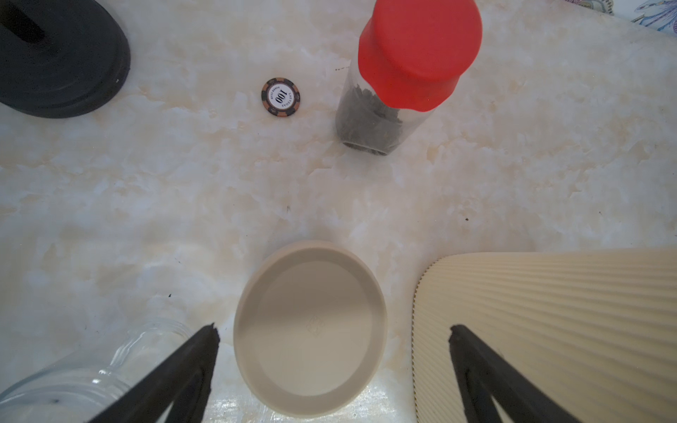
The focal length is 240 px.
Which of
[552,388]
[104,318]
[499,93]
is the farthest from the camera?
[499,93]

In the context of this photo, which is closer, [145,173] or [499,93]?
[145,173]

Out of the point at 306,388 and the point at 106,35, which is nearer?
the point at 306,388

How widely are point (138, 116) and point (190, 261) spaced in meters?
0.136

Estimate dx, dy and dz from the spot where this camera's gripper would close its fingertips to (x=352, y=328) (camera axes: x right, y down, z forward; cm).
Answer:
(0.9, 1.0, 3.1)

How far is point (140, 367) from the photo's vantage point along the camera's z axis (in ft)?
0.648

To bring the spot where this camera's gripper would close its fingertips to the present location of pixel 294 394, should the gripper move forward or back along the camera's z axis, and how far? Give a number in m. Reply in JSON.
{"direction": "forward", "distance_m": 0.022}

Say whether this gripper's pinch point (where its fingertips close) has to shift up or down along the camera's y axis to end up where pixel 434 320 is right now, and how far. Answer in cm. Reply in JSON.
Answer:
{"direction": "down", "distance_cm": 4.8}

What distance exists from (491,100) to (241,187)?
1.060 ft

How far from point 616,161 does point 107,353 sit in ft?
2.068

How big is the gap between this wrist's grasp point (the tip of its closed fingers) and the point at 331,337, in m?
0.031

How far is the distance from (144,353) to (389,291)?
0.742 ft

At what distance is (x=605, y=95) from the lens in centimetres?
35.1

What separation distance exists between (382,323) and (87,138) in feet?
0.928

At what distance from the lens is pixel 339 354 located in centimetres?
12.3

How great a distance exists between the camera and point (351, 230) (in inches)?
9.80

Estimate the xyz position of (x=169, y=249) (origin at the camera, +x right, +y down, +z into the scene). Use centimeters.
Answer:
(-14.9, 3.6, 21.3)

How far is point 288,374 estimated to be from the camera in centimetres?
11.7

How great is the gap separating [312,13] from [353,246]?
24.9 centimetres

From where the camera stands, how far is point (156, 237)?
0.212 m

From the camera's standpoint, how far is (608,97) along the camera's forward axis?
1.154 ft

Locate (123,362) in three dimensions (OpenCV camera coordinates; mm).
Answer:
(-175, 121, 196)

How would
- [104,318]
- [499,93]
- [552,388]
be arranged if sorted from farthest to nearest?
[499,93] → [104,318] → [552,388]

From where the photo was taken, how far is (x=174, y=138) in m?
0.225

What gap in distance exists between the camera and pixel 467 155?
0.289 metres

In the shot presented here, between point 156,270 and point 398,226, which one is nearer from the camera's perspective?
point 156,270

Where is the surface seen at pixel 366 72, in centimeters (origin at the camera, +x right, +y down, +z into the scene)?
(2.0, -7.9, 15.0)
